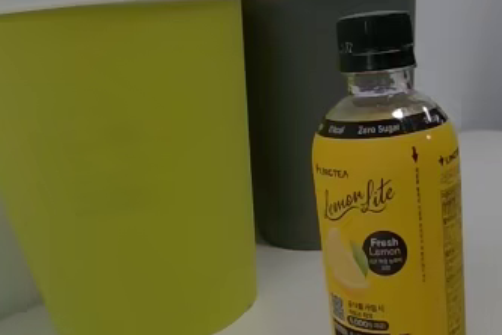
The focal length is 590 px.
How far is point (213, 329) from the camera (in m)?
0.429
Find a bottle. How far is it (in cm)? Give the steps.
Location: (386, 177)
Endpoints: (323, 247), (459, 238)
Apparent span = √((459 - 323)² + (247 - 238)²) = 136 px
Real span ≈ 5.8 cm
Distance from the camera = focal length × real span / apparent span = 590 × 5.8 / 136 = 25.2 cm
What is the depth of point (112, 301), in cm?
39.3
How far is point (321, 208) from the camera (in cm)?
25.2
